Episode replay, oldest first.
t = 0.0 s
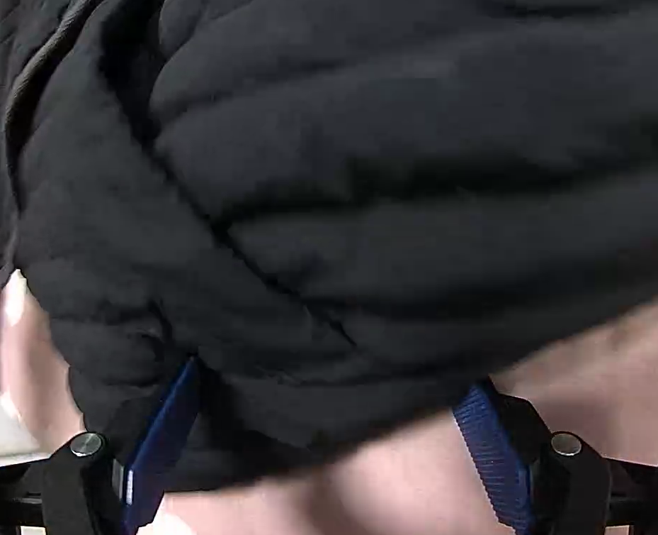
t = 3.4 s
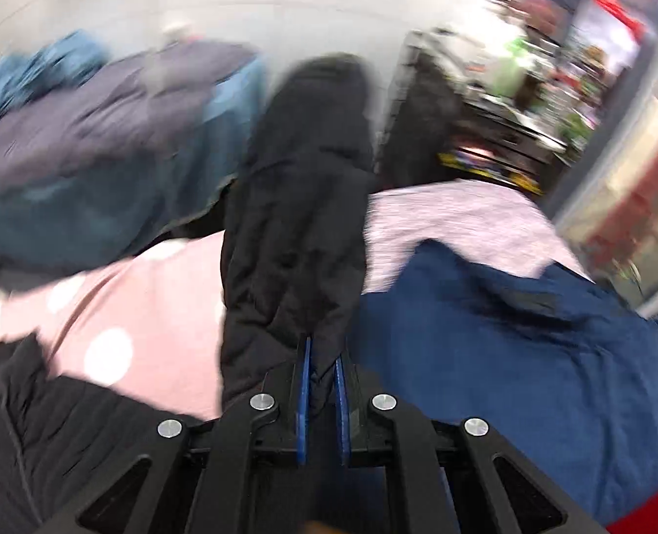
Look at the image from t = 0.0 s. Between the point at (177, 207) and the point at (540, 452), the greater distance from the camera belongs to the point at (177, 207).
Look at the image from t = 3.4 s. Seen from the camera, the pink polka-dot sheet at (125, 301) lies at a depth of 13.3 inches.
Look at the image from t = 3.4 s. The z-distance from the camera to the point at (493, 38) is 21.7 inches.
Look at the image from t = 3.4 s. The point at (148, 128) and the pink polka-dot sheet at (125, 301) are 14.8 inches apart.
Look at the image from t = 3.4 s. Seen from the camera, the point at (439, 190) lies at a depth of 20.2 inches.
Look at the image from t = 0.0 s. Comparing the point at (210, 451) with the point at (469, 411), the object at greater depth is the point at (210, 451).
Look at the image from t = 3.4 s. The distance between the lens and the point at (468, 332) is 10.1 inches.
